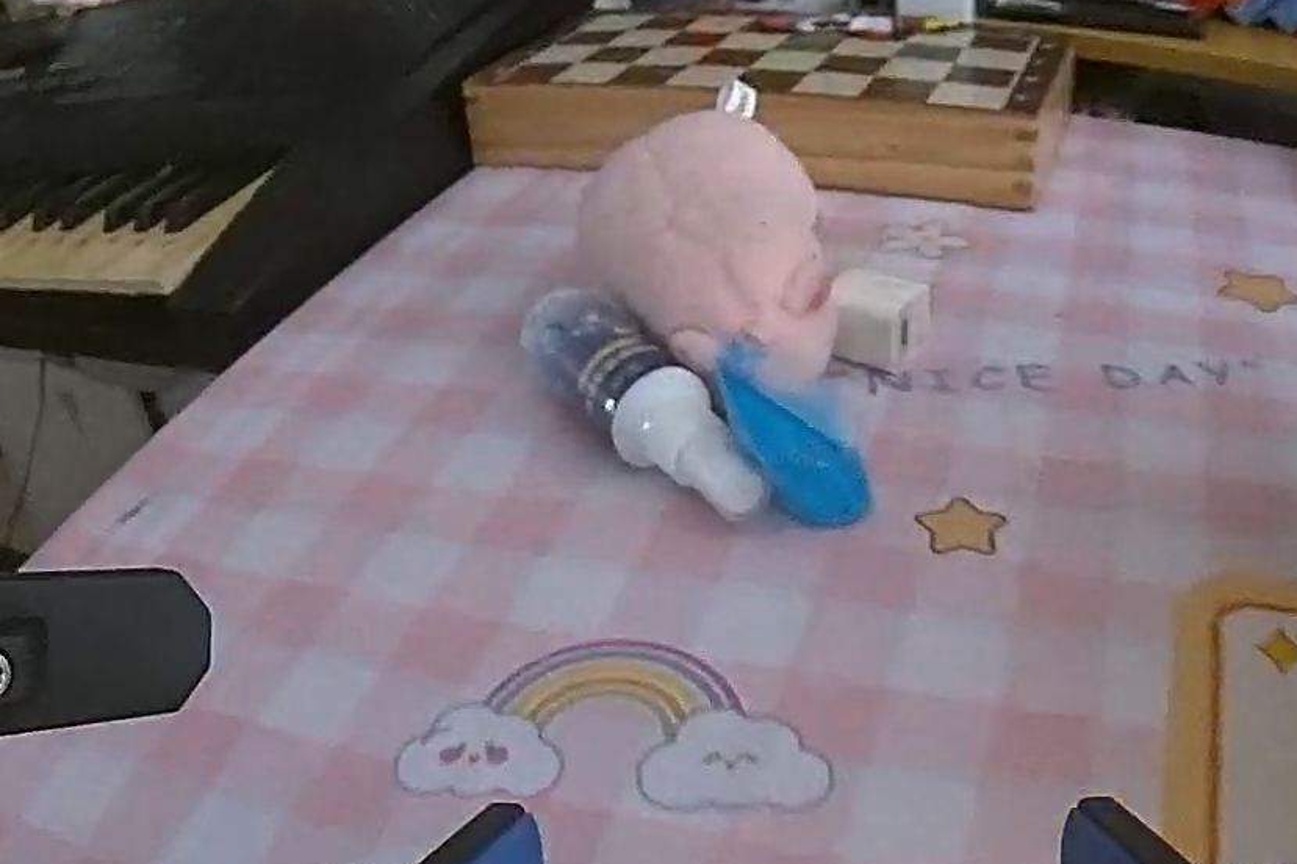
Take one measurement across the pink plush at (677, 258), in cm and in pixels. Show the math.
Actual size ≈ 7.7 cm
Edge pixels: (588, 274), (816, 235)
Size in the image = √((816 − 588)² + (274 − 235)²) = 231 px
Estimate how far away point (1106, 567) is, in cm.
32.4
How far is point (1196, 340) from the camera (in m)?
0.42
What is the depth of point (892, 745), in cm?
27.8
